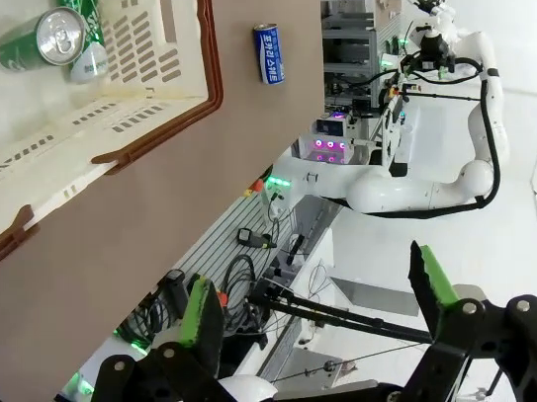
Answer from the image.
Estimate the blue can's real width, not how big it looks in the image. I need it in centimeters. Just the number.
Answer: 5.6
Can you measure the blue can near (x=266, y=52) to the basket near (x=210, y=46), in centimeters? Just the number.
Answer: 44.5
